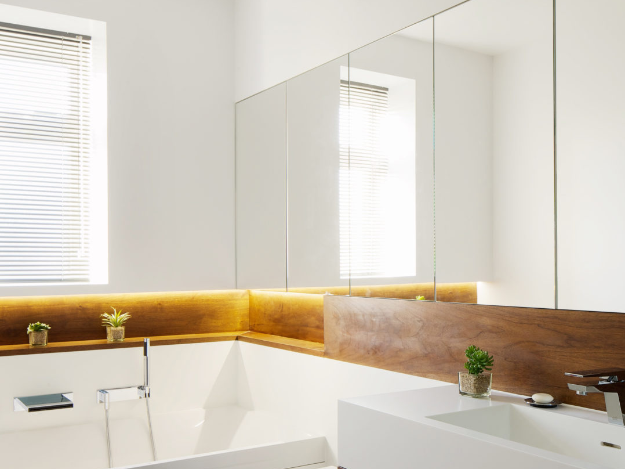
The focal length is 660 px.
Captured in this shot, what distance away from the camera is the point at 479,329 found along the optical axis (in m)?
1.96

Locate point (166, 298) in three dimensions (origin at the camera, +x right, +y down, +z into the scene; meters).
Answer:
(-0.78, 0.34, 3.53)

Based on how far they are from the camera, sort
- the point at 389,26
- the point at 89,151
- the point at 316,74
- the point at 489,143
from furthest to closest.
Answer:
the point at 89,151, the point at 316,74, the point at 389,26, the point at 489,143

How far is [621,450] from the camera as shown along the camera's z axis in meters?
1.38

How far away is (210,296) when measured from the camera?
11.9 ft

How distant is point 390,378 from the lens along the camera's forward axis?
91.1 inches

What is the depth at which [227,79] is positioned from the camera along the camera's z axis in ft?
12.0

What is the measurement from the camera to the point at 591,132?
5.43 feet

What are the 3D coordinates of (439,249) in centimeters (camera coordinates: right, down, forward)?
(42, 5, 217)

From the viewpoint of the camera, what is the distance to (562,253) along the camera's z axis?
1714 millimetres

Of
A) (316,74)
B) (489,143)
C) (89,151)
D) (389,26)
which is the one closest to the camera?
(489,143)

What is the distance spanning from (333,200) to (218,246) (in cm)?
105

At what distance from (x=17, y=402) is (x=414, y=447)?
2118mm

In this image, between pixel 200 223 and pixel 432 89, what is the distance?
1.70 metres

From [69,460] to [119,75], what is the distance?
1847 millimetres

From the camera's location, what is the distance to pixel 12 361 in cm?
298

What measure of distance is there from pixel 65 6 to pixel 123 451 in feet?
6.93

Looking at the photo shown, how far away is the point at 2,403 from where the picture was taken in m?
2.94

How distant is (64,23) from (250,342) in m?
1.81

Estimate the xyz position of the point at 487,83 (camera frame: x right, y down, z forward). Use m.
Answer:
(0.53, -0.45, 1.99)

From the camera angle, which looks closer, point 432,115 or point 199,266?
point 432,115

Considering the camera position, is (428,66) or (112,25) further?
(112,25)

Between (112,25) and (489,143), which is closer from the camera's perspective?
(489,143)
